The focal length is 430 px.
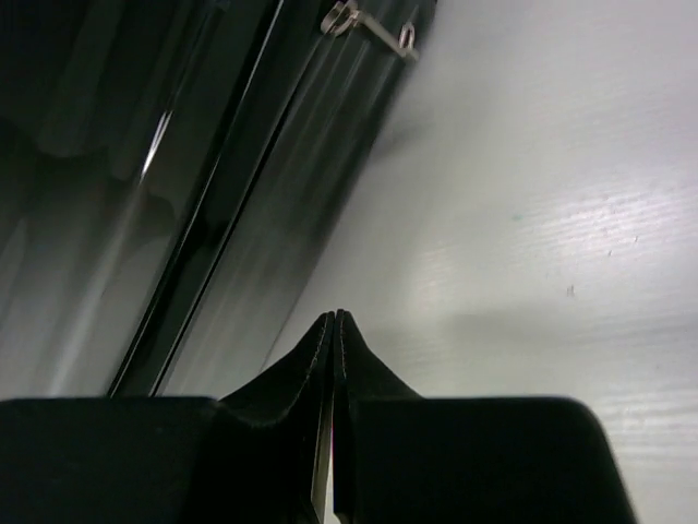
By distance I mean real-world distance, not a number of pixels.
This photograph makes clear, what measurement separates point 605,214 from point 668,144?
4.2 centimetres

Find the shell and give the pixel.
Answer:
(218, 164)

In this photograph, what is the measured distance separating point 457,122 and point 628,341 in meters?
0.142

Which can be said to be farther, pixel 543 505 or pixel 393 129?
pixel 393 129

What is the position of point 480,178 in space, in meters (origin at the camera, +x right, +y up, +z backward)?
(0.070, 0.047, -0.234)

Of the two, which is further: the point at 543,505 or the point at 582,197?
the point at 582,197

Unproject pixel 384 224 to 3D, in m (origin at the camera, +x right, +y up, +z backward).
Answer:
(0.020, 0.024, -0.254)

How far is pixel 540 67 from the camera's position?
0.750 ft

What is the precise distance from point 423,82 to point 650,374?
193 mm

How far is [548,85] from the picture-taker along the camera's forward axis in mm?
226

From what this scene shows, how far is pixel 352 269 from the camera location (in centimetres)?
26.0

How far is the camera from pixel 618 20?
0.217m

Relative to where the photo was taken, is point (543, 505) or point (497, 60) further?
point (497, 60)

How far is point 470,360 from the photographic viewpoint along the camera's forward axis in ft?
0.758

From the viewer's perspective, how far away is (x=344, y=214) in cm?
26.5

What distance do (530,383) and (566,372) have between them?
0.018 m

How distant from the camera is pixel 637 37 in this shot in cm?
21.3

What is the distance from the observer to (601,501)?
0.029 meters
